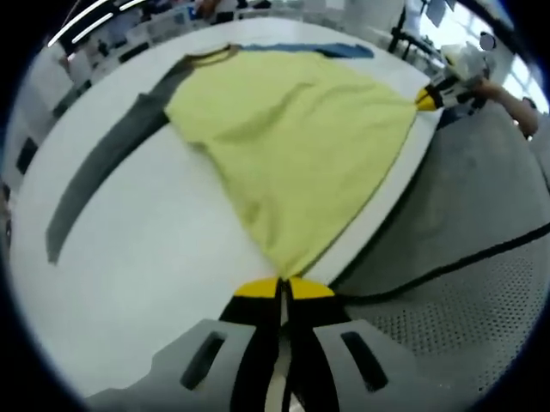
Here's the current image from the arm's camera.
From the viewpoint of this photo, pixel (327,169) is 16.9 cm away.
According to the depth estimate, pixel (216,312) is 11.1 cm from the camera.
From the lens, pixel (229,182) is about 14.7 cm away.
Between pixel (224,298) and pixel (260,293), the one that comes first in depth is pixel (260,293).
